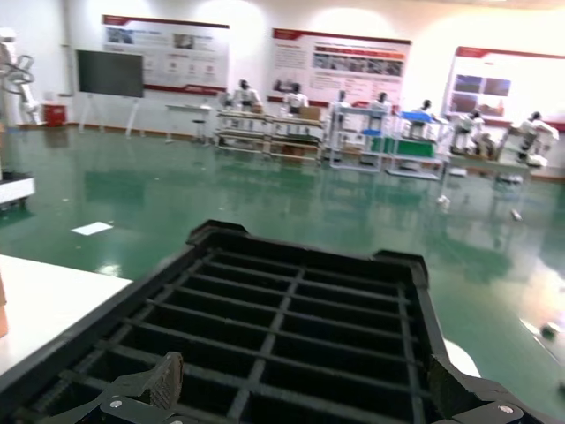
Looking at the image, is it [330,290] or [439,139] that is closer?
[330,290]

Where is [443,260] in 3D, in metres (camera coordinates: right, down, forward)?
(1.399, 0.404, 3.025)

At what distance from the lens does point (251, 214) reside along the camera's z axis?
362.9cm

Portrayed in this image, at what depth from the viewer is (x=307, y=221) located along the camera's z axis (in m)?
3.649

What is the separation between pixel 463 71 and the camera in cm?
634.9

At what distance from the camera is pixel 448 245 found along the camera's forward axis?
340.6 cm

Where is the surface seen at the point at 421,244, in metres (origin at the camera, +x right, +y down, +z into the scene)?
(1.331, 0.292, 3.347)

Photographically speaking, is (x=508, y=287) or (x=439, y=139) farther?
(x=439, y=139)

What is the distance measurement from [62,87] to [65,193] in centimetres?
548.7

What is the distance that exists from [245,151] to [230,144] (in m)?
0.344

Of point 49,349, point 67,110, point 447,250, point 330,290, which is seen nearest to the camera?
point 49,349

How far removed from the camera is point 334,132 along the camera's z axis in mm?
6746

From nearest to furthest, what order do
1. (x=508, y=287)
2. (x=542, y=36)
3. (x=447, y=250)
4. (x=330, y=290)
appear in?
(x=330, y=290), (x=508, y=287), (x=447, y=250), (x=542, y=36)

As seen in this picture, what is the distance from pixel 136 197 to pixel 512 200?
5798mm

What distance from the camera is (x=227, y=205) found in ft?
12.638

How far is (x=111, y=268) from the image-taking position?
220.4 cm

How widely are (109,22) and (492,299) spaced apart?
8.692m

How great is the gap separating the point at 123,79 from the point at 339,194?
565.1 centimetres

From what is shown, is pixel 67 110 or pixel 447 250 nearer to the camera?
pixel 447 250

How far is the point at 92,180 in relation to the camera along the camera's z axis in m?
4.188

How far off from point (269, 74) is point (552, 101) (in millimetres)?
5337

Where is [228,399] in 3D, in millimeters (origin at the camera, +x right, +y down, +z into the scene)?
(-48, 159, 294)

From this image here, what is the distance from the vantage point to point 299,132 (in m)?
6.872
